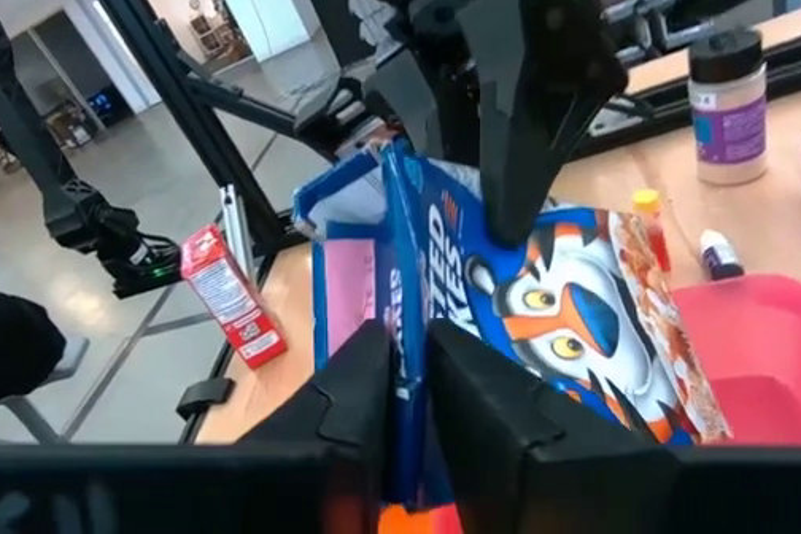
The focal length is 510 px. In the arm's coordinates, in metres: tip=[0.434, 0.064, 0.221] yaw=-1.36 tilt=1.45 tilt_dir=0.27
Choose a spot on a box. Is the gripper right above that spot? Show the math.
Box: pixel (399, 302)
Spot straight below the gripper: (404, 337)
Error right in the image ≈ 0.004 m
Error up in the image ≈ -0.008 m (measured parallel to the ground, though from here the point appears above the landing spot)
Image right, in the arm's axes = (cos(yaw), sin(yaw)) = (cos(-1.36), sin(-1.36)) = (0.209, -0.978)
Image up, in the arm's axes = (-sin(yaw), cos(yaw)) = (0.978, 0.209)
Move = error right × image right + error up × image up = 0.004 × (0.209, -0.978) + (-0.008) × (0.978, 0.209) = (-0.007, -0.006) m
Goal = tip + move = (0.434, 0.064) + (-0.007, -0.006) = (0.427, 0.058) m
Distance to move = √((-0.007)² + (-0.006)²) = 0.009 m
Lined up (within 0.02 m)? 0.009 < 0.02, so yes
